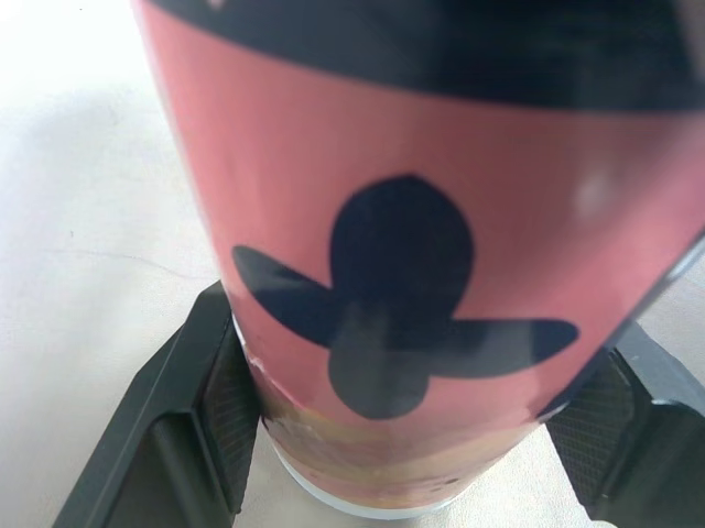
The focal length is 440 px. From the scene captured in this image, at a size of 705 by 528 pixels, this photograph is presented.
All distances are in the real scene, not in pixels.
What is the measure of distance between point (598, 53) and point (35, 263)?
0.137 m

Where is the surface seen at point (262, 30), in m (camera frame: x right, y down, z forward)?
(-0.008, -0.021, 0.039)

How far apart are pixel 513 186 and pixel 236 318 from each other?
4.1 cm

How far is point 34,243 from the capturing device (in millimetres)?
123

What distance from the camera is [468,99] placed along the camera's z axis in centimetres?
3.8

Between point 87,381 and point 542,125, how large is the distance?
107 millimetres

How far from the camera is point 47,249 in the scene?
0.122 metres

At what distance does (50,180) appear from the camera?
0.140m

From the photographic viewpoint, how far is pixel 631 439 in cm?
6.0

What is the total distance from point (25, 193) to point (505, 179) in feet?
0.496

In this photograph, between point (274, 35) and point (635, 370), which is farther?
point (635, 370)

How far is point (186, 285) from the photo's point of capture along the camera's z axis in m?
0.118

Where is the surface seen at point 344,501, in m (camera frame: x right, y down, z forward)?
(-0.002, 0.043, 0.078)

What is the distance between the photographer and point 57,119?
161mm

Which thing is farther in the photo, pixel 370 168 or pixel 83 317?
pixel 83 317

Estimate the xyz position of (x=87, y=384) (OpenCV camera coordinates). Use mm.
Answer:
(-61, 28, 99)

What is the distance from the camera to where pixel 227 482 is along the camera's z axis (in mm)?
64

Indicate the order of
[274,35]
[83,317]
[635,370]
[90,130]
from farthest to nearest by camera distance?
[90,130] → [83,317] → [635,370] → [274,35]

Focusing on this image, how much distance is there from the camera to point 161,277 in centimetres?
11.9

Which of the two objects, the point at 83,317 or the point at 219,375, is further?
the point at 83,317

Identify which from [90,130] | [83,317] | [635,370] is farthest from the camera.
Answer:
[90,130]

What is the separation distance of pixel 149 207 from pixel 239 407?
0.301 ft

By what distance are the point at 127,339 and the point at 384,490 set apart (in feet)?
0.240
